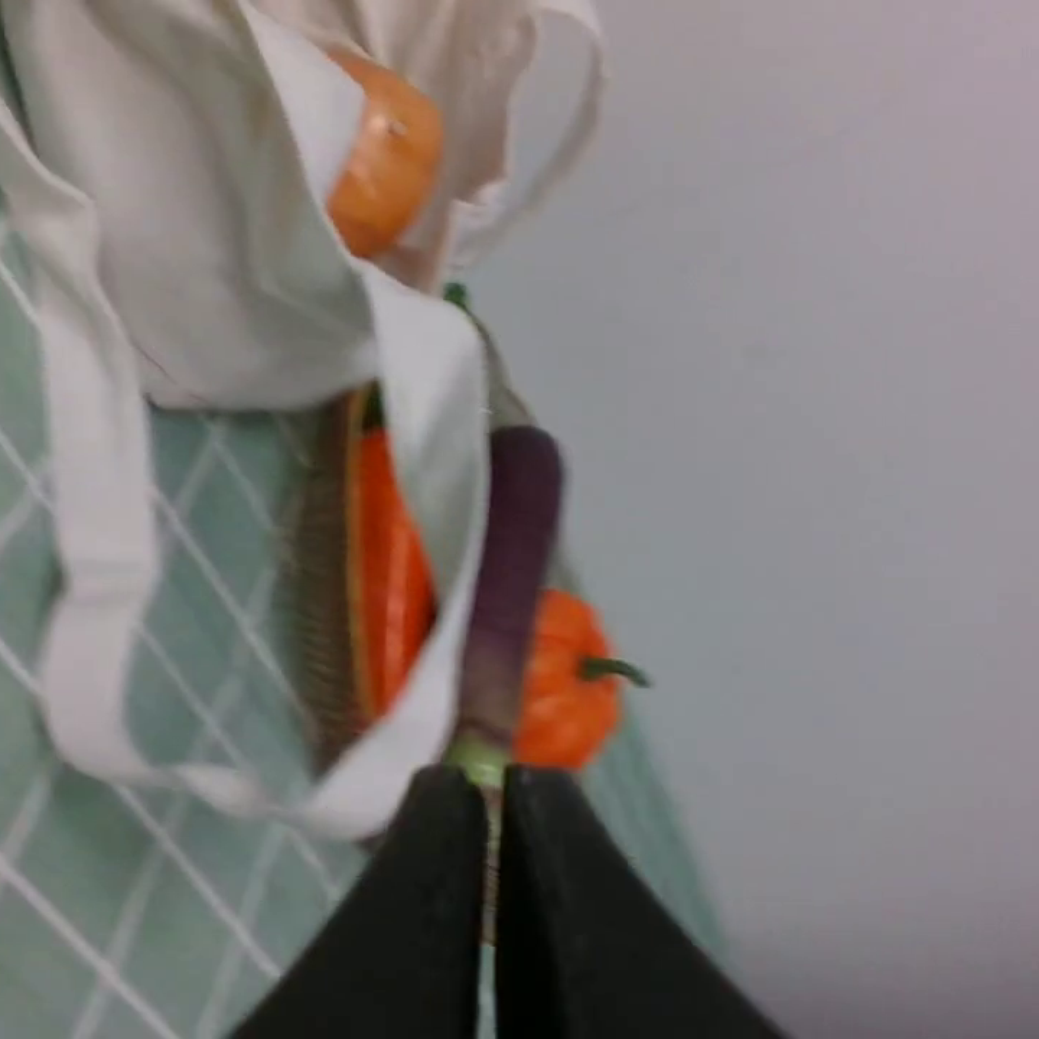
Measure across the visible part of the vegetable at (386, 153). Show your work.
Real span ≈ 4.9 cm
Edge pixels: (386, 68), (386, 253)
Span in the image = 253 - 68 = 185 px
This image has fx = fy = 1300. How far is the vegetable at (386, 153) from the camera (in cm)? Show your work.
Distance = focal length × real span / span in the image = 1300 × 4.9 / 185 = 34.4 cm
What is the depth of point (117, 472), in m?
0.32
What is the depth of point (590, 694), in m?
0.55
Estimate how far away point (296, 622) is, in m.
0.42
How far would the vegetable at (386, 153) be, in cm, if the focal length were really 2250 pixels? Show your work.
Distance = focal length × real span / span in the image = 2250 × 4.9 / 185 = 59.6 cm
